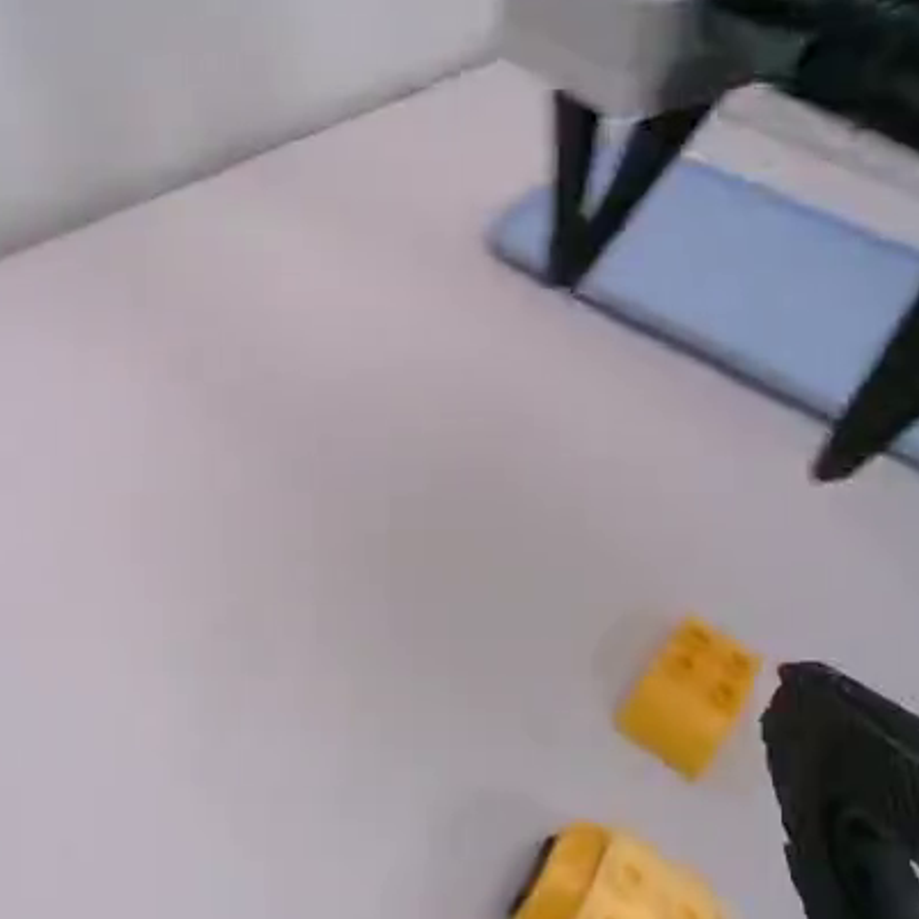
### from the fingertips, is the block @ (684, 709) under 200 millimetres away
Write 1 for yes and 0 for no.
0

